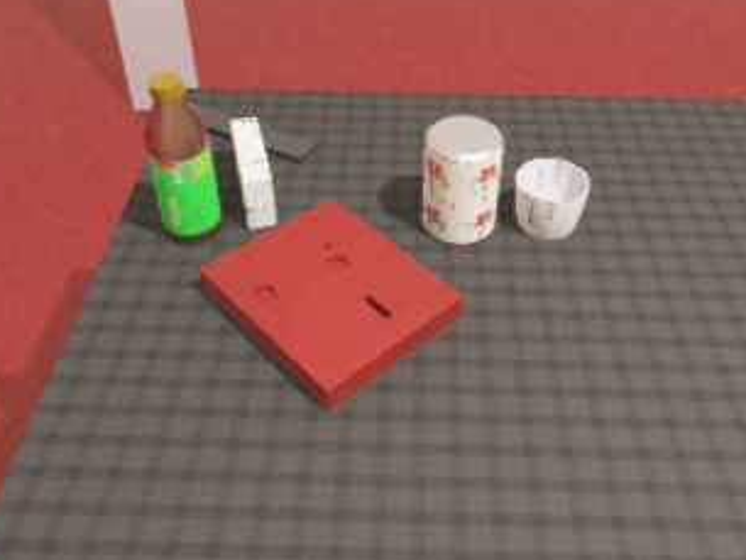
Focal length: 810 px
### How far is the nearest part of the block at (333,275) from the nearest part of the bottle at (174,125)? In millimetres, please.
54

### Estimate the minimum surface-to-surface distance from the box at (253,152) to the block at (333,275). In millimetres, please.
28

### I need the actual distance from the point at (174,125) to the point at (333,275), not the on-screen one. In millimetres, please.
197

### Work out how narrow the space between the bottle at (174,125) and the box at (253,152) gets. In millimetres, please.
26

